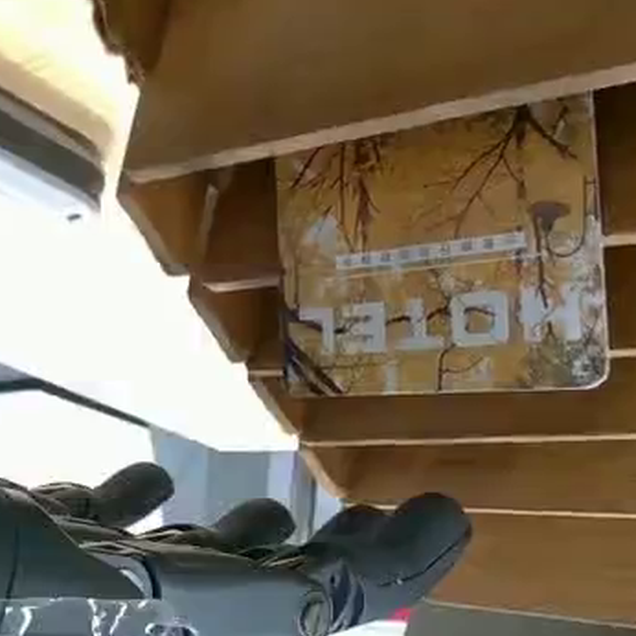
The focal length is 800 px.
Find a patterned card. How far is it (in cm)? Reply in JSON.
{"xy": [438, 215], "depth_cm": 12.4}
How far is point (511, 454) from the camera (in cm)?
17.7
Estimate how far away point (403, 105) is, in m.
0.109
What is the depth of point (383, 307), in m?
0.128
